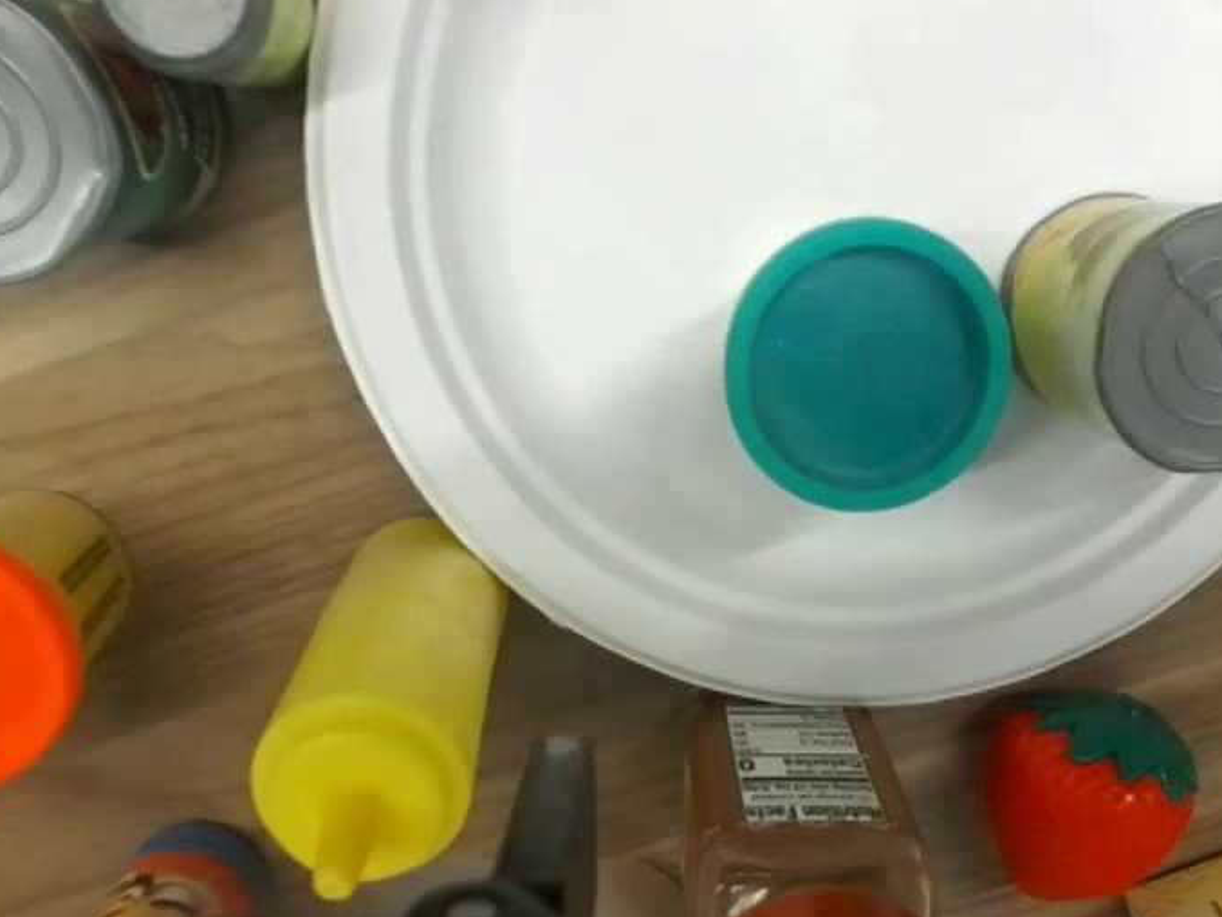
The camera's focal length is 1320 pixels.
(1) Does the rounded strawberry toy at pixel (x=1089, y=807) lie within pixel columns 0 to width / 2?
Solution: no
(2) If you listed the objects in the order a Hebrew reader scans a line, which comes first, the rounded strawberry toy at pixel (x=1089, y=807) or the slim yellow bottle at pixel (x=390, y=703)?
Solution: the rounded strawberry toy
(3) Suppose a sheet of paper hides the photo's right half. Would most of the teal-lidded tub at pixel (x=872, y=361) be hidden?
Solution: yes
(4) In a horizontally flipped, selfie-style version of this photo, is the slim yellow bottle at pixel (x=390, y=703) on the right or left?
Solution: right
